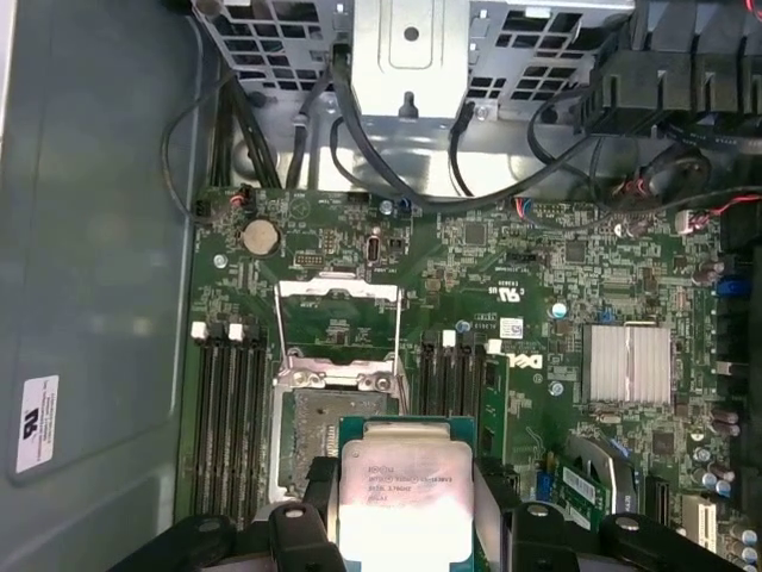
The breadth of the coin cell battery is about 0.022 meters.
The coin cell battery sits 0.267 meters from the camera.
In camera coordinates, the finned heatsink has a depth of 0.255 meters.
